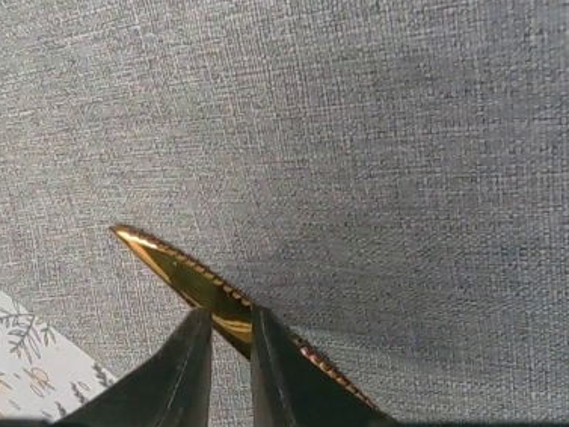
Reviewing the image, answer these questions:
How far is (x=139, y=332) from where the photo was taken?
18.2 cm

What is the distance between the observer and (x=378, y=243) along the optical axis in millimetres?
131

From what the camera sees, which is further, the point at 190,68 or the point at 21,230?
the point at 21,230

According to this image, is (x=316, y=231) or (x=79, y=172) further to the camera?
(x=79, y=172)

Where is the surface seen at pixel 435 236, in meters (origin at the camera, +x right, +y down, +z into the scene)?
(0.031, 0.005, 0.126)

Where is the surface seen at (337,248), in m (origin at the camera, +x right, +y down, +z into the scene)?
(0.012, 0.008, 0.136)

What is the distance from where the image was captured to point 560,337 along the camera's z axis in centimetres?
12.6

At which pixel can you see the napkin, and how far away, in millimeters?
(356, 58), 117 millimeters

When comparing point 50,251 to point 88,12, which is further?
point 50,251

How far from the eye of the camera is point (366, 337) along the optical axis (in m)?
0.144

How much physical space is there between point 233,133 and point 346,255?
1.48 inches

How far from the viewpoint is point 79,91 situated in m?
0.150

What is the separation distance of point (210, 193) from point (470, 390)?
0.077m

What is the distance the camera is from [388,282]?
0.442ft

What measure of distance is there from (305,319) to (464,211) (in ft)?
0.160

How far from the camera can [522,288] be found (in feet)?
0.408

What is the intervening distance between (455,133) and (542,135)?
0.015 metres

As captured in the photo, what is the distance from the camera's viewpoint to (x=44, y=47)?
5.85 inches
